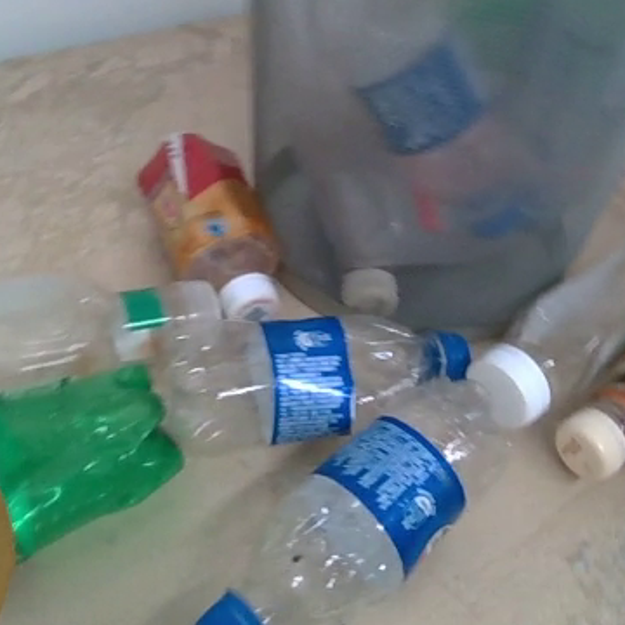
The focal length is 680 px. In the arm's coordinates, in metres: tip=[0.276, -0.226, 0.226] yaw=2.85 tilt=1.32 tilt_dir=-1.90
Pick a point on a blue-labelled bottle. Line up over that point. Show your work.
Blue-labelled bottle: pixel (360, 499)
Going straight down, the gripper lands: below the image
Gap right in the image: about 0.030 m
Gap up in the image: about 0.089 m
Image right, in the arm's axes = (cos(yaw), sin(yaw)) = (cos(2.85), sin(2.85)) = (-0.958, 0.287)
Image up, in the arm's axes = (-sin(yaw), cos(yaw)) = (-0.287, -0.958)
Move = gap right * image right + gap up * image up = 0.030 * (-0.958, 0.287) + 0.089 * (-0.287, -0.958) = (-0.054, -0.077) m
New position = tip + move = (0.276, -0.226) + (-0.054, -0.077) = (0.222, -0.303) m
Distance to move = sqrt((-0.054)^2 + (-0.077)^2) = 0.094 m
Lined up before moving (within 0.02 m)? 0.094 >= 0.02, so no
